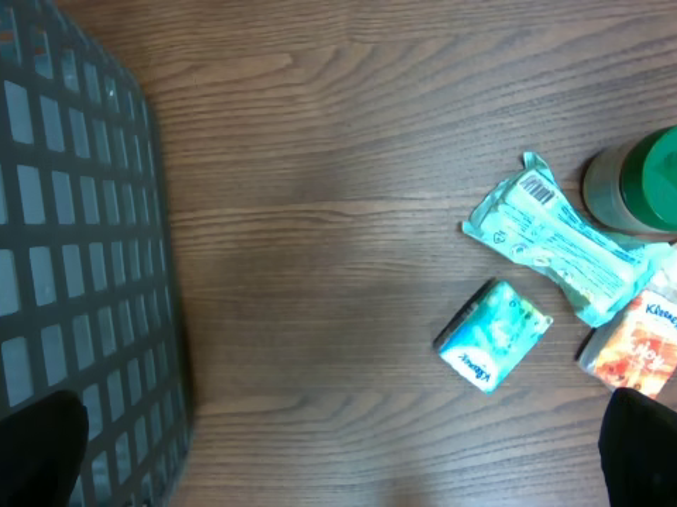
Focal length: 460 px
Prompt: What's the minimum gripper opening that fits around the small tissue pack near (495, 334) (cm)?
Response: 7.5 centimeters

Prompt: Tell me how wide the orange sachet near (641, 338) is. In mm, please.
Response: 54 millimeters

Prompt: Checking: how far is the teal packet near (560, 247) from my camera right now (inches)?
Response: 12.8 inches

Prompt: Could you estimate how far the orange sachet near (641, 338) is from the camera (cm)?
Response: 32.7 centimeters

